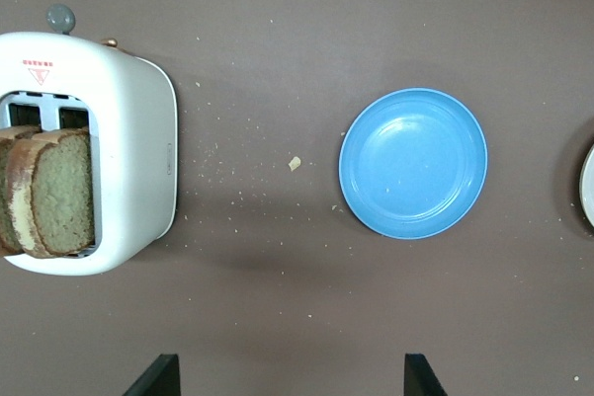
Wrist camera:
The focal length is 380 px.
<question>Say whether the toaster is left of the gripper.
a. Yes
b. No</question>
<answer>a. Yes</answer>
<question>Say whether the blue plate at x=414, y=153 is left of the gripper.
a. No
b. Yes</question>
<answer>a. No</answer>
<question>Say whether the slice at x=49, y=171 is left of the gripper.
a. No
b. Yes</question>
<answer>b. Yes</answer>
<question>Suppose you drive the end effector forward by 30 inches. Would you still come up short of the blue plate?
a. No
b. Yes</question>
<answer>a. No</answer>
<question>how far do I still have to push forward to be even with the toaster
a. 2.1 inches
b. 3.8 inches
c. 12.7 inches
d. 7.0 inches</question>
<answer>d. 7.0 inches</answer>
